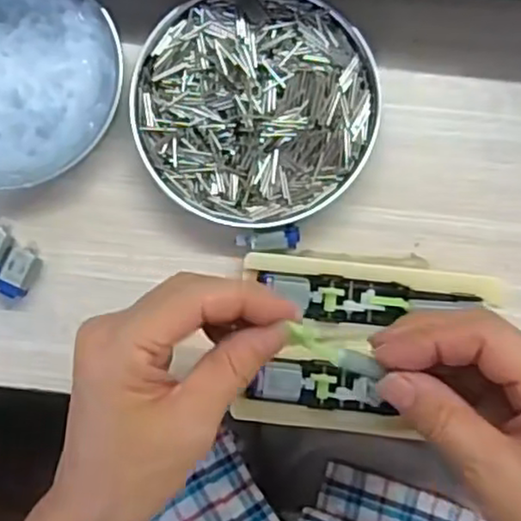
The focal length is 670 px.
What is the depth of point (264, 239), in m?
0.367
